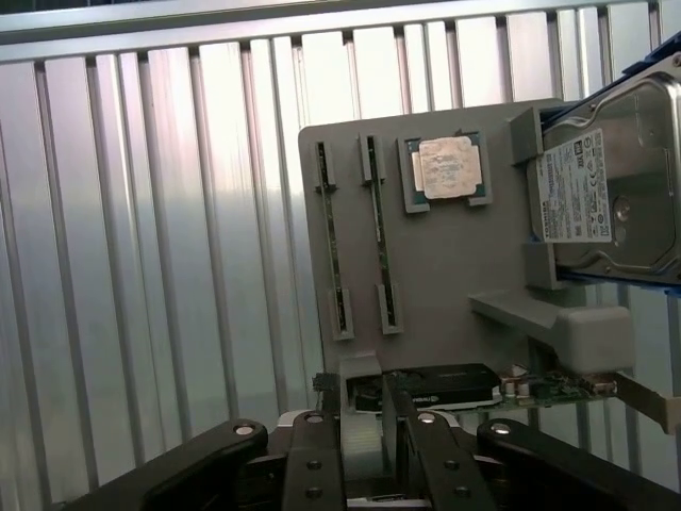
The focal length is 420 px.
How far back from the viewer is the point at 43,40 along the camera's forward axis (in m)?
0.323

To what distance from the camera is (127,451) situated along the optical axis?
33.2 cm

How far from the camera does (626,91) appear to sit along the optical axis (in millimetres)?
202

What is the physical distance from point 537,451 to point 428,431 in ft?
0.078

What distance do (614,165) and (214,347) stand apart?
29.2cm

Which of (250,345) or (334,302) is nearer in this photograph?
(334,302)

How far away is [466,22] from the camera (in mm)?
323

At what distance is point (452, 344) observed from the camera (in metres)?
0.321

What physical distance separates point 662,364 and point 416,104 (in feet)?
0.944

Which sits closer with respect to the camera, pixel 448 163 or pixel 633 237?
pixel 633 237

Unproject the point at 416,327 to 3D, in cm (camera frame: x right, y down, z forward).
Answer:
(5.9, 5.1, 32.0)

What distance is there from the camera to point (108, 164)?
0.325 meters

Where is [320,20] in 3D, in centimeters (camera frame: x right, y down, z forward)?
(-1.4, -18.6, 32.2)

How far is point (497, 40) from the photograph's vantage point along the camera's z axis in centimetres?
32.4

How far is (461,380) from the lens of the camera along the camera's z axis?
10.38 inches

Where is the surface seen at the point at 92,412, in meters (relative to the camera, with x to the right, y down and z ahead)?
(-0.198, 0.121, 0.331)

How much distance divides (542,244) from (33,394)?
1.329ft

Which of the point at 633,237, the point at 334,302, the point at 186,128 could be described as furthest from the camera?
the point at 186,128

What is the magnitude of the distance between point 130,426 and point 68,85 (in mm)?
273

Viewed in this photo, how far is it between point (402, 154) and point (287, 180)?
9.0 cm

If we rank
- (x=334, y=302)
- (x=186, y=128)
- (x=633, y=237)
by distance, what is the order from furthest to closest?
(x=186, y=128) → (x=334, y=302) → (x=633, y=237)

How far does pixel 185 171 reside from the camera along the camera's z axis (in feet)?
1.067

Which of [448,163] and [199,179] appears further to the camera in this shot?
[199,179]
